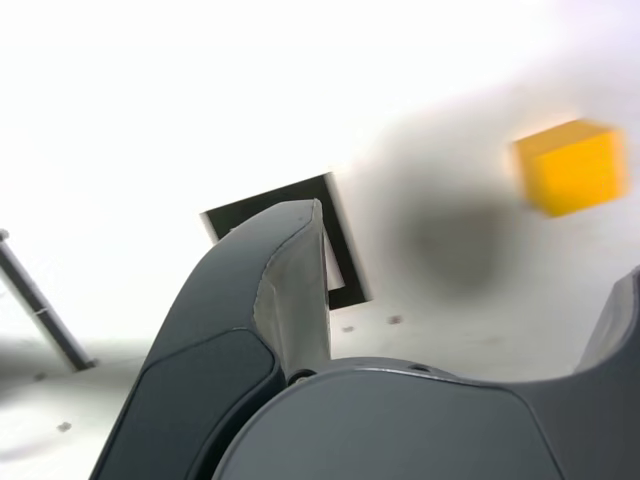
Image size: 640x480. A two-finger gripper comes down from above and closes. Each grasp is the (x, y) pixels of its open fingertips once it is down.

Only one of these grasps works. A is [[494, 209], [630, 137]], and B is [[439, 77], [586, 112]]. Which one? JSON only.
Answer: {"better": "A", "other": "finger_hits_object"}

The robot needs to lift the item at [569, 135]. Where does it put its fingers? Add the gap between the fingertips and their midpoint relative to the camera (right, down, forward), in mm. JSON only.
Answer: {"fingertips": [[490, 136], [630, 169]], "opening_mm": 89, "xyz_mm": [150, -54, 238]}

